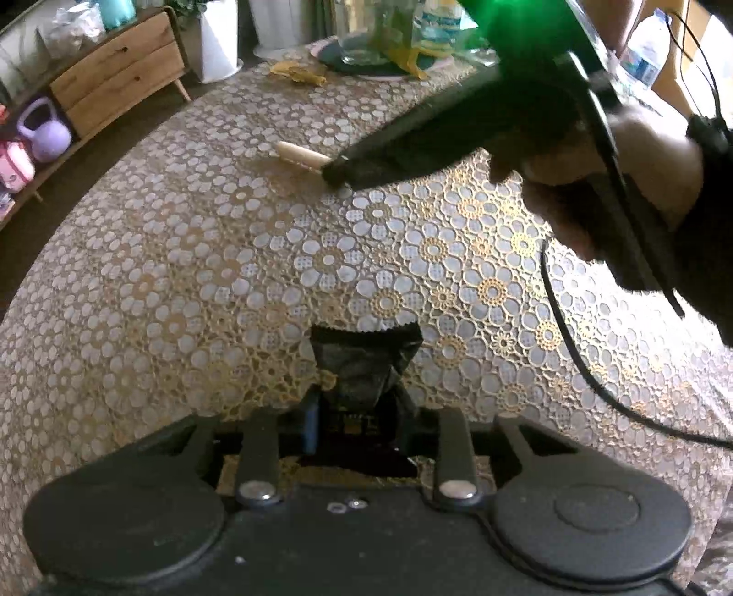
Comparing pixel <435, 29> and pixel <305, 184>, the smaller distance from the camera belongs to pixel <305, 184>.
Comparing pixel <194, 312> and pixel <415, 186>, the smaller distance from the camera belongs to pixel <194, 312>.
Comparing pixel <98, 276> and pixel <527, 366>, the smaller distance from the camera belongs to pixel <527, 366>.
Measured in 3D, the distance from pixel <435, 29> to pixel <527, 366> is 0.373 meters.
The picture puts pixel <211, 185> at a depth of 0.238 meters.
